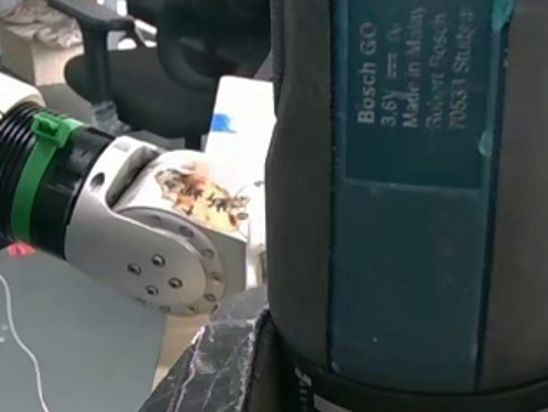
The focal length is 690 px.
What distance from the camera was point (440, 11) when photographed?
59 mm

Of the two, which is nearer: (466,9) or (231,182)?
(466,9)

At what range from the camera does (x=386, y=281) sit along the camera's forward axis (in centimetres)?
6.6

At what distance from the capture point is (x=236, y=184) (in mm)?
279

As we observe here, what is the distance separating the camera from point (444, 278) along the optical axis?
0.064 metres

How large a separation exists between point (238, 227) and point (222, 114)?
335 mm

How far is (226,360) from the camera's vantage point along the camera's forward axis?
72mm

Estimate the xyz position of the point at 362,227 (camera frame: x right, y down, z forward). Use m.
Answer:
(0.009, 0.002, 0.065)

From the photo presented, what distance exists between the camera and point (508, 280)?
63 millimetres

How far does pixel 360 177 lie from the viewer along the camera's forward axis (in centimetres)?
6.4

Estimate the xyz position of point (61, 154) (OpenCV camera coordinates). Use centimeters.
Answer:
(-8.1, -2.0, 28.5)

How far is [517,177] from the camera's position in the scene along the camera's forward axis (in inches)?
2.37

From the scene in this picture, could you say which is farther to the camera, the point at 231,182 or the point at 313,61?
the point at 231,182

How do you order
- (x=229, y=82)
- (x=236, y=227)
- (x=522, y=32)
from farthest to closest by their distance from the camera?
(x=229, y=82), (x=236, y=227), (x=522, y=32)

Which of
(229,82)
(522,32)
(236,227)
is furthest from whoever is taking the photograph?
(229,82)

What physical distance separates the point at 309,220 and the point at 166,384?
0.86 inches

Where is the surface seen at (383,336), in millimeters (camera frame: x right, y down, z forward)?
(11, 13, 67)

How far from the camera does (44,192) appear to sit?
0.930 feet

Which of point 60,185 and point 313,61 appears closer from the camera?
point 313,61

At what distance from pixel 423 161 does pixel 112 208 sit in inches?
8.99
